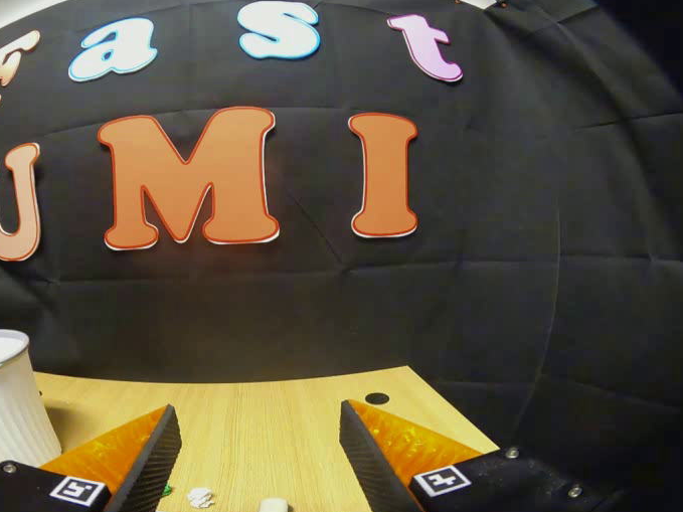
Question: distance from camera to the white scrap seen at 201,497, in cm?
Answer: Maybe 28.6 cm.

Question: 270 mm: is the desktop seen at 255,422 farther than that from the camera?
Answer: Yes.

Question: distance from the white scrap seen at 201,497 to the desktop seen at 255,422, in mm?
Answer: Just about 221 mm.

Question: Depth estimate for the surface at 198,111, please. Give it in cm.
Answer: The surface at 198,111 sits about 55.9 cm away.

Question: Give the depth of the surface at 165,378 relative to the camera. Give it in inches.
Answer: Somewhere near 23.3 in.

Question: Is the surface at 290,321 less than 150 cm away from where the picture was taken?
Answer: Yes.

